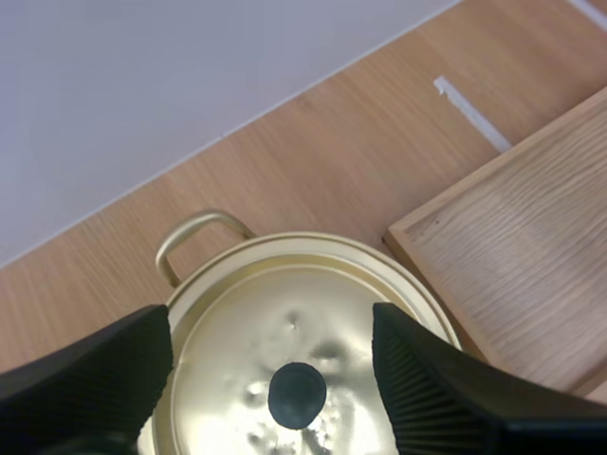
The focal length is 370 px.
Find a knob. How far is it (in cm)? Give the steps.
Location: (296, 396)
Edge pixels: (280, 425), (310, 365)
Span in pixels = √((310 - 280)² + (425 - 365)²) = 67 px
Real span ≈ 3.0 cm
Distance from the camera = focal length · real span / span in pixels = 370 · 3.0 / 67 = 16.6 cm
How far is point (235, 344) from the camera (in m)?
0.195
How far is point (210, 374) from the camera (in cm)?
19.2
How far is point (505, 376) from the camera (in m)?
0.070
